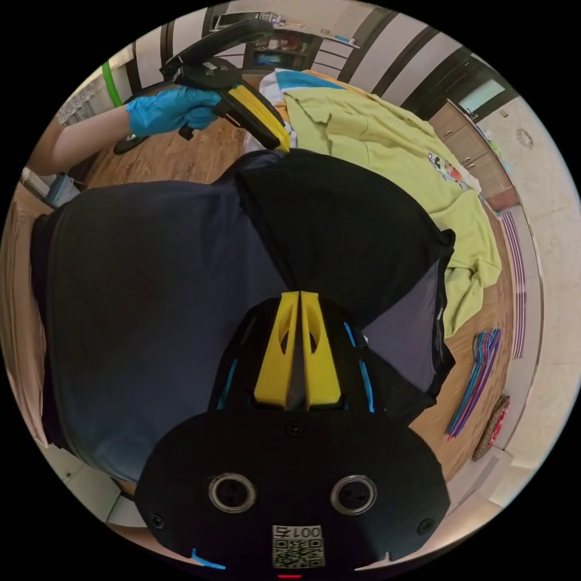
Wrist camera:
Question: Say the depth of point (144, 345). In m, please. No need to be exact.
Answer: Around 0.15 m

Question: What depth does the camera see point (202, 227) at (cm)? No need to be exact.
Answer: Around 18 cm

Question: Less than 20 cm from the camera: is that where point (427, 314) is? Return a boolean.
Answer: False

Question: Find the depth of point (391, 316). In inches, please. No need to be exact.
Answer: Around 9 in

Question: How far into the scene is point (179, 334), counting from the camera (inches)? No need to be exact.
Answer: Around 7 in

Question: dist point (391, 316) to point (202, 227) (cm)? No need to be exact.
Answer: Around 29 cm

